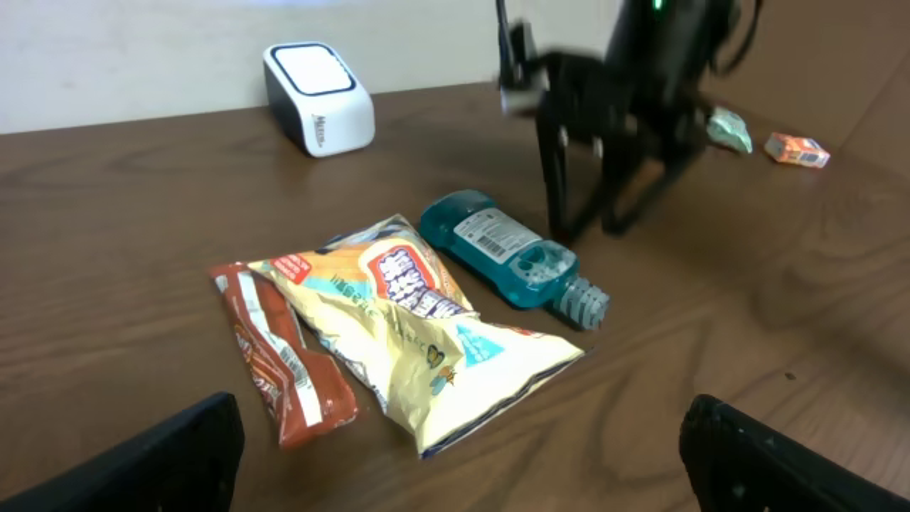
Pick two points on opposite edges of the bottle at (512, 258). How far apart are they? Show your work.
True span ~ 17.3 cm
Opposite edges: (431, 205), (602, 318)
Apparent span = sqrt((602 - 431)**2 + (318 - 205)**2) = 205 px
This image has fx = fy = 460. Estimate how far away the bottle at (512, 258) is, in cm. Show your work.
Distance = focal length * true span / apparent span = 460 * 17.3 / 205 = 38.8 cm
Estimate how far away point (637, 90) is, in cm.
23.9
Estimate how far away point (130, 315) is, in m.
0.319
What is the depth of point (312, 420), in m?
0.249
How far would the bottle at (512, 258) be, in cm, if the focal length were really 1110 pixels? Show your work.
Distance = focal length * true span / apparent span = 1110 * 17.3 / 205 = 93.7 cm
